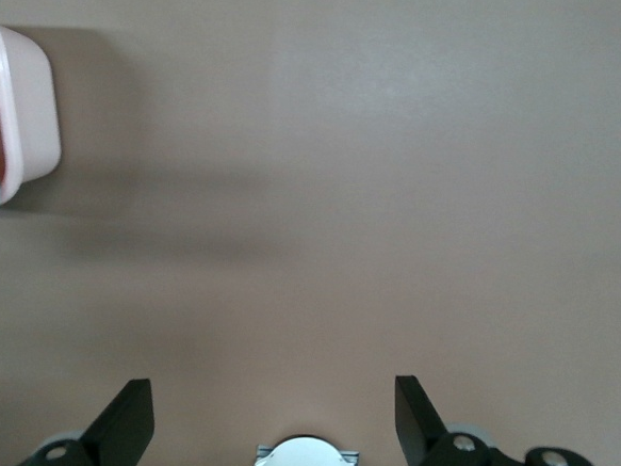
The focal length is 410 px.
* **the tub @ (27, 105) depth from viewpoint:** 0.496 m
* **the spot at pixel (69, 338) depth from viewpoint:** 0.693 m
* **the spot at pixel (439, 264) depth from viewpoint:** 0.656 m
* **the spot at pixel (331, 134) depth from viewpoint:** 0.603 m
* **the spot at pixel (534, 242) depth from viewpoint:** 0.646 m
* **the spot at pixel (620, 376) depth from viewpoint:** 0.708 m
